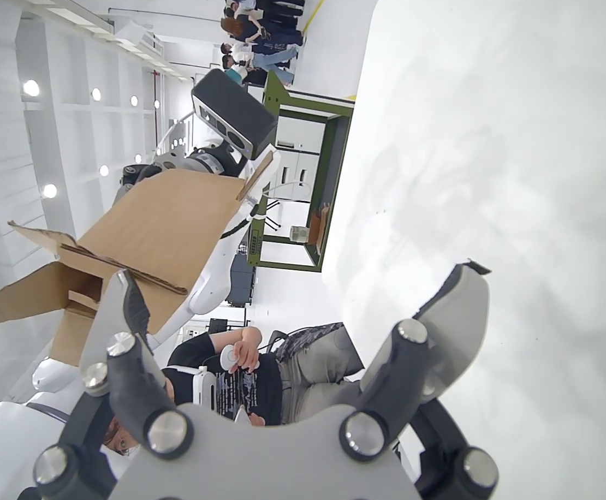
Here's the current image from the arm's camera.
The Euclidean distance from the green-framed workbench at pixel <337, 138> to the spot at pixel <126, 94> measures 614cm.
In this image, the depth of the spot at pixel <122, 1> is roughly 390cm.
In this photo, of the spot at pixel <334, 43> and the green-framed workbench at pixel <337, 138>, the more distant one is the spot at pixel <334, 43>.
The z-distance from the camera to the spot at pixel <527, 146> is 21cm.
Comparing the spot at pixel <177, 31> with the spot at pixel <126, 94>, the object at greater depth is the spot at pixel <126, 94>.
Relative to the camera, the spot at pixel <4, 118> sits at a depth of 286cm.
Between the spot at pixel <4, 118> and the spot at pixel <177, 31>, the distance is 313cm.
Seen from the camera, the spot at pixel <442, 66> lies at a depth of 30cm.
